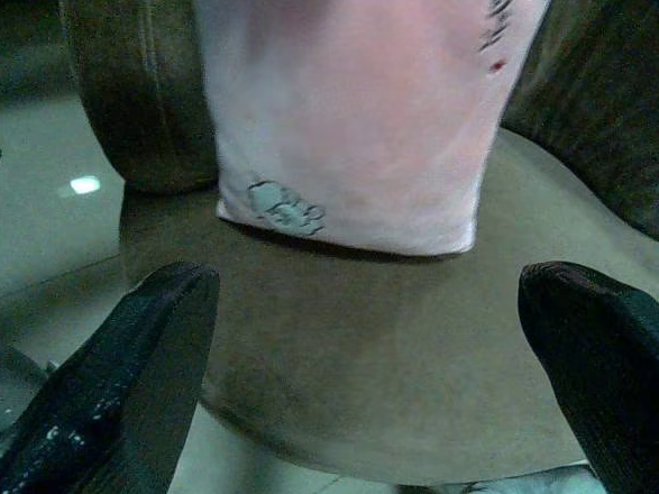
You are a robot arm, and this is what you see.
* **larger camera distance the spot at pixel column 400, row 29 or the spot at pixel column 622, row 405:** the spot at pixel column 400, row 29
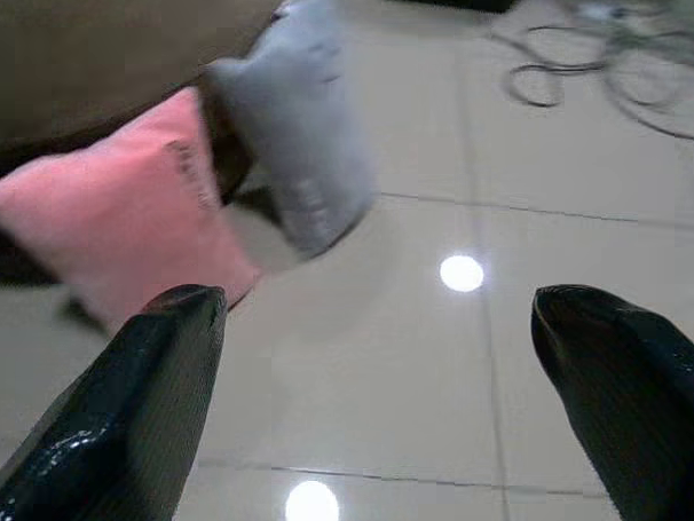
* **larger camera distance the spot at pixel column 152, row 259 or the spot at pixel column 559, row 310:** the spot at pixel column 152, row 259
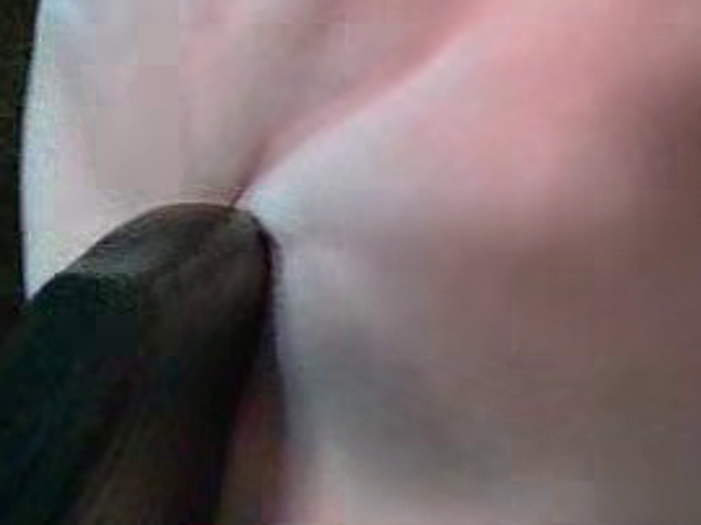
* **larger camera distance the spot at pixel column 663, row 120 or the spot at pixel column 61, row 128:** the spot at pixel column 61, row 128
